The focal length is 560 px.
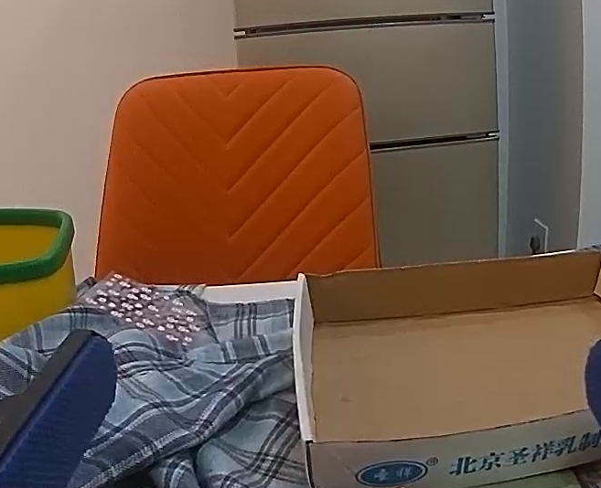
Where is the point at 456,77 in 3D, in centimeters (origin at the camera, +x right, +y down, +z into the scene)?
(30.5, -32.6, 104.1)

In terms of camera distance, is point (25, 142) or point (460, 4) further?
point (25, 142)

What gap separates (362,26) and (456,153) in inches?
12.58

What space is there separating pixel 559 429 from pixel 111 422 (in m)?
0.217

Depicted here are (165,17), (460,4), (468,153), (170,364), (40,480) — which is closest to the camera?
(40,480)

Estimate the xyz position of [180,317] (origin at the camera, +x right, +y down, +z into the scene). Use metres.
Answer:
(-0.092, 0.058, 0.425)

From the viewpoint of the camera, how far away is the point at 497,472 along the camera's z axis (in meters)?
0.237

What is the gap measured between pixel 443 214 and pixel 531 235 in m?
0.536

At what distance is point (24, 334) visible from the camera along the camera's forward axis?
334 mm

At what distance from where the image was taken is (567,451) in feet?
0.766

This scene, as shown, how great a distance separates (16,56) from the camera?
1457 mm

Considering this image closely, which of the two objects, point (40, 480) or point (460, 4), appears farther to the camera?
point (460, 4)

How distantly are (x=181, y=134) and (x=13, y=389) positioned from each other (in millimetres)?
486

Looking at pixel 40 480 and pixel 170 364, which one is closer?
pixel 40 480

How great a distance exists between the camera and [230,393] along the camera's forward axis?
31.7cm

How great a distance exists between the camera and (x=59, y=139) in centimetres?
155.4

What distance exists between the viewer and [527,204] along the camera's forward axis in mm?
1531

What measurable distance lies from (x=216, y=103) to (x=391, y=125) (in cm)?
48.2

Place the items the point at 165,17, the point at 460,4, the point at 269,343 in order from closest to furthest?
1. the point at 269,343
2. the point at 460,4
3. the point at 165,17

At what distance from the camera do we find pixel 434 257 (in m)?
1.177

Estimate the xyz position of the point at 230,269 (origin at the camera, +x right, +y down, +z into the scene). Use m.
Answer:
(-0.089, 0.033, 0.710)

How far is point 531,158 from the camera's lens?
4.801 ft

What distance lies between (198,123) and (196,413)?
465 mm
